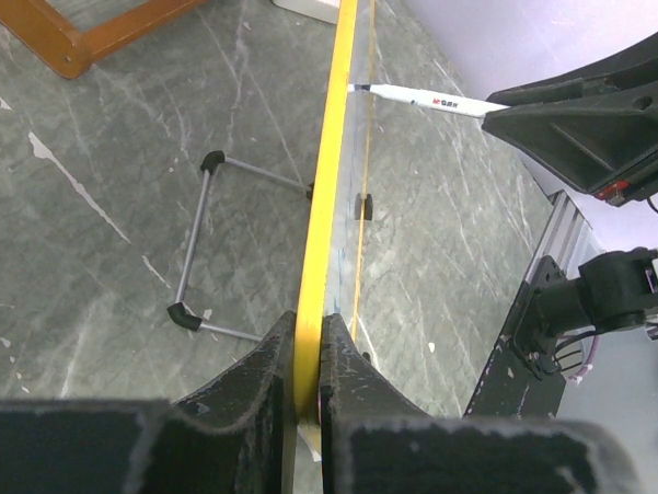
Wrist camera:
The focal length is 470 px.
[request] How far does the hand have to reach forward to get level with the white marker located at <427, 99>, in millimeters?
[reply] 171 mm.
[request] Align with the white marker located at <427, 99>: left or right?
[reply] Right.
